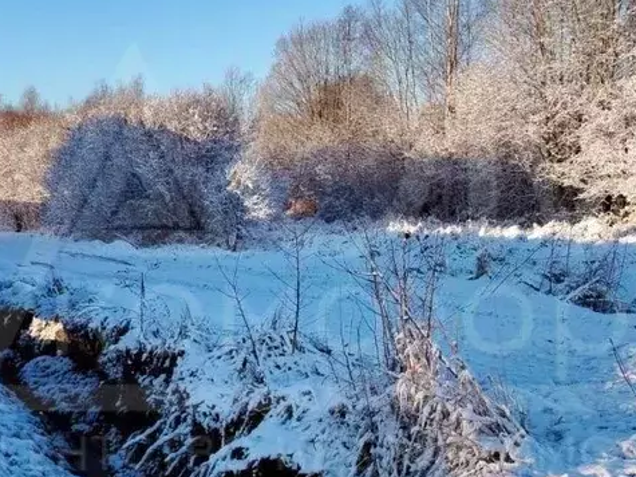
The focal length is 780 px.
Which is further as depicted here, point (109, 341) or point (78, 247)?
point (78, 247)

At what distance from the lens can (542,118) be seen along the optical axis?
22.1 metres

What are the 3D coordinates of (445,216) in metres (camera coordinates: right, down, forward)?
(3.81, -0.64, 23.36)

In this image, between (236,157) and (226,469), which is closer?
(226,469)

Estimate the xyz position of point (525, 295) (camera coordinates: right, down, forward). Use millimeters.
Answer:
(2888, 795, 10775)

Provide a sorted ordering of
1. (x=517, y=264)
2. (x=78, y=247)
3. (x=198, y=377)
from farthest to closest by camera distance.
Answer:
(x=78, y=247), (x=517, y=264), (x=198, y=377)

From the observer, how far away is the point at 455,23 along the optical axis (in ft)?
92.1

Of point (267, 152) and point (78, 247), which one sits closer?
point (78, 247)

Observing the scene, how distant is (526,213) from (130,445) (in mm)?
16288

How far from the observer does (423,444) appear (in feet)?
16.9

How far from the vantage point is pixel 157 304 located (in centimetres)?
1034

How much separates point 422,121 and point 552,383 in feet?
66.1

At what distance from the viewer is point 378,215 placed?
24.4 m

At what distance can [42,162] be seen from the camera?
94.3 ft

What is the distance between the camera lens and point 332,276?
12.1 metres

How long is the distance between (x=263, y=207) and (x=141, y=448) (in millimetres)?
12766

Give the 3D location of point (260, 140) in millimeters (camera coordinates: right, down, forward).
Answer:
(-1925, -3304, 26888)

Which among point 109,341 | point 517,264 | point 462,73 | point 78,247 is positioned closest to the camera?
point 109,341

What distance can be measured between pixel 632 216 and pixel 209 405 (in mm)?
13497

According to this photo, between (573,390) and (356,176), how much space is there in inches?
791

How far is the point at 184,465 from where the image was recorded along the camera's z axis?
7790 millimetres

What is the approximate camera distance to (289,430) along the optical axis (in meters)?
6.53

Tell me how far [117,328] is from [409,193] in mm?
15477
